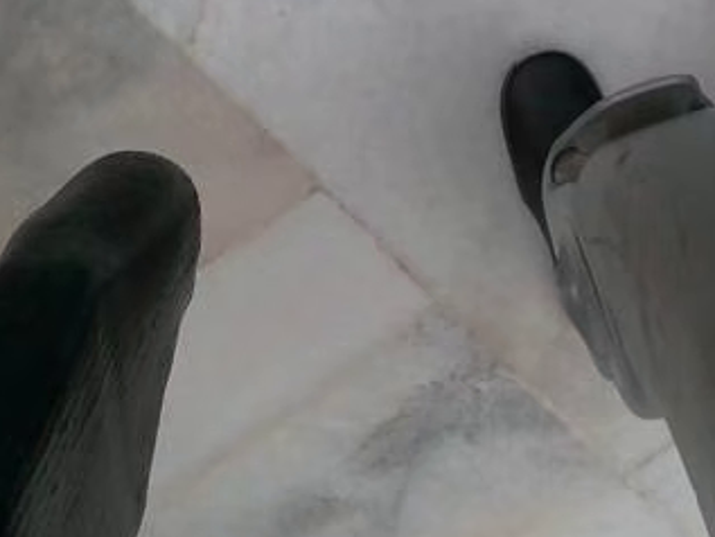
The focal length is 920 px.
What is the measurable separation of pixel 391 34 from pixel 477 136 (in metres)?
0.09

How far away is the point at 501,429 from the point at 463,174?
0.18 m

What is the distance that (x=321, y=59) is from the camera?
0.58m

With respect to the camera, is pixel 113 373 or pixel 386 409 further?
pixel 386 409

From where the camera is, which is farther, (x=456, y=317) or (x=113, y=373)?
(x=456, y=317)

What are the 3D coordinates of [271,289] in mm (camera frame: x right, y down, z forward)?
(-58, 14, 628)

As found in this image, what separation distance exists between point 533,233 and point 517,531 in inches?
8.51

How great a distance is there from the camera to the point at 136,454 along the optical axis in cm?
8.7

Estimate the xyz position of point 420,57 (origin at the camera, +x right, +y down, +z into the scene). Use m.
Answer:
(0.041, -0.136, 0.579)

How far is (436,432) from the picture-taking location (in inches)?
25.39

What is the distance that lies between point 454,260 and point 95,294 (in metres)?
0.55

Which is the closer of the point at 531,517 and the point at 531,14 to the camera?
the point at 531,14

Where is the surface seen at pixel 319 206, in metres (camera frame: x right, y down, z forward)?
(-0.025, -0.041, 0.610)

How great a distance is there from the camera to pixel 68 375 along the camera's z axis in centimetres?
6.6

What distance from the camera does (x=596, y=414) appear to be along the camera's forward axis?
63.0 cm

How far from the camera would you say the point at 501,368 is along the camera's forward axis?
62.7 centimetres

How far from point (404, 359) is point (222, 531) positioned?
18.5cm

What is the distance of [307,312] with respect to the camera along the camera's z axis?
0.63 metres

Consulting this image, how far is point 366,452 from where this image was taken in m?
0.65

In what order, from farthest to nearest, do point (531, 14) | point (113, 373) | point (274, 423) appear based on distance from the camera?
point (274, 423)
point (531, 14)
point (113, 373)

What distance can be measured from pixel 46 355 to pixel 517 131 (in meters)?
0.52

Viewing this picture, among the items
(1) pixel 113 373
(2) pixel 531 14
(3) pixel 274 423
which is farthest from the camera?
(3) pixel 274 423

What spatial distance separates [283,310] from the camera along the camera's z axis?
2.072 feet
